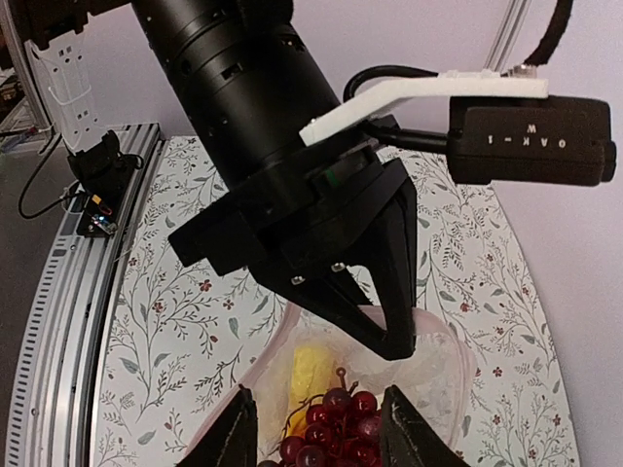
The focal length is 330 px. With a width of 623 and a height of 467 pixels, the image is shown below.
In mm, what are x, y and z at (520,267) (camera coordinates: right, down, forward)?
(389, 67, 537)

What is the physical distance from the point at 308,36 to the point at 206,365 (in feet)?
1.91

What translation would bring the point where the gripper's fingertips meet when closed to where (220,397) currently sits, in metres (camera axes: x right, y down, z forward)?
(-0.116, 0.153, 0.272)

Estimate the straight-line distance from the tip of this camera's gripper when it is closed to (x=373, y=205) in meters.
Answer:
0.06

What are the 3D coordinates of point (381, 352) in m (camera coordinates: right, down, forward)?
(0.031, 0.056, 0.143)

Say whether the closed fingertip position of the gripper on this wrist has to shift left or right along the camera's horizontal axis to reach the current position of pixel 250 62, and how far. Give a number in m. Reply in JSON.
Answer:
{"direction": "left", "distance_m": 0.022}

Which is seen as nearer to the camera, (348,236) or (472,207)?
(348,236)

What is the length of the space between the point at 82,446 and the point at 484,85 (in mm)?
510

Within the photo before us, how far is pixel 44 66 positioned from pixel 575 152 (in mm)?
453

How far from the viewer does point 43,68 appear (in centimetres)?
26.0

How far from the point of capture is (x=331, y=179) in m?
0.09

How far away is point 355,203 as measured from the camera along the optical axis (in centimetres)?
9.4

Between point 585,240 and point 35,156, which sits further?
point 35,156

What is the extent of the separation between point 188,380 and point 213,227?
35.8 centimetres

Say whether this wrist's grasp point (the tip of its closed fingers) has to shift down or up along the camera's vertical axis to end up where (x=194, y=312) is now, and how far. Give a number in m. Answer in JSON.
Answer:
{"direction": "down", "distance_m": 0.060}

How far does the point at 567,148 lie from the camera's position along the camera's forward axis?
6.7 centimetres

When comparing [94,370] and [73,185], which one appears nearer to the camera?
[94,370]

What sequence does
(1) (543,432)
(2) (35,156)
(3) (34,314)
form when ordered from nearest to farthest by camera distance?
(1) (543,432) → (3) (34,314) → (2) (35,156)

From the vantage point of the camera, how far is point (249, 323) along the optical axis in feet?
1.41

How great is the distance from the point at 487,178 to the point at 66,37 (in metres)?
0.42

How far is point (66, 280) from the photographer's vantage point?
1.386 feet

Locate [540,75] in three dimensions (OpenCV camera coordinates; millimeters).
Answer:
(426, -292, 472)

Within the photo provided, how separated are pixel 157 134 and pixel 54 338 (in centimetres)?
48.6

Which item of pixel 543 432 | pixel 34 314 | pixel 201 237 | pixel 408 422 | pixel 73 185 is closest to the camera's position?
pixel 408 422

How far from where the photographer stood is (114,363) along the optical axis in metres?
0.37

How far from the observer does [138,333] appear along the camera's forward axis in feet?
1.30

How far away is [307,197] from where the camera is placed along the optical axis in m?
0.08
